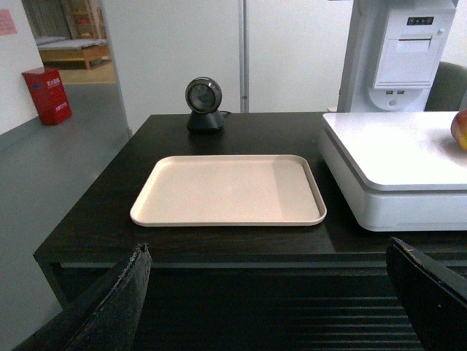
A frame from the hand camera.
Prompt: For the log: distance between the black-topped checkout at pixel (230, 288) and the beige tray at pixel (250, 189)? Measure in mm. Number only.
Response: 179

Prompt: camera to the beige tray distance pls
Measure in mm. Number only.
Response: 519

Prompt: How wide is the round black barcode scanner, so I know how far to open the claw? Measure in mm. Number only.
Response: 80

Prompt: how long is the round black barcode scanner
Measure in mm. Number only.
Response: 134

